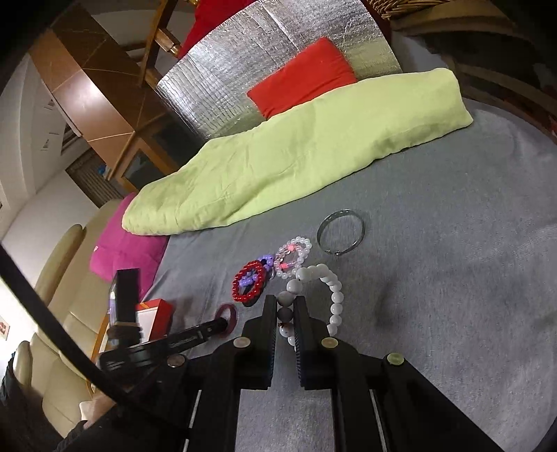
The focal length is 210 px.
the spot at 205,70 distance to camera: 64.8 centimetres
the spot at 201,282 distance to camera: 36.9 centimetres
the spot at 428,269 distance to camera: 15.8 centimetres
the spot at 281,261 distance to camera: 26.7 centimetres
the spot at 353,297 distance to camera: 18.7 centimetres
